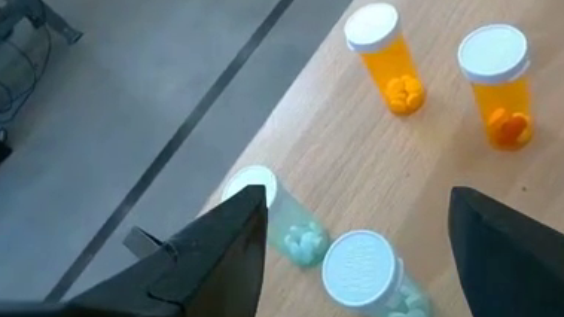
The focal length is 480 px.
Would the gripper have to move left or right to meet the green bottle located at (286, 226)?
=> Left, no doubt.
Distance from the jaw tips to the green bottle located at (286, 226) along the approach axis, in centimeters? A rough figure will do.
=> 9cm from the fingertips.
